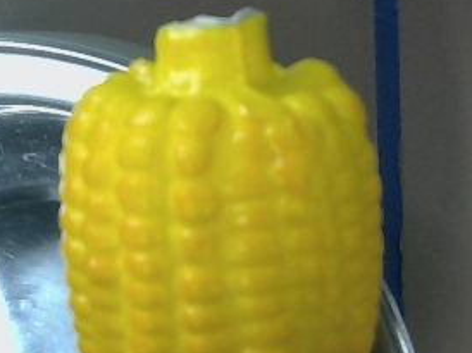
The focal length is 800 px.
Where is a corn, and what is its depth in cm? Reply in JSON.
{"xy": [223, 238], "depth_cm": 11.7}
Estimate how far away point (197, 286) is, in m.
0.118
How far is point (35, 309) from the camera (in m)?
0.307
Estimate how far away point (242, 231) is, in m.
0.117
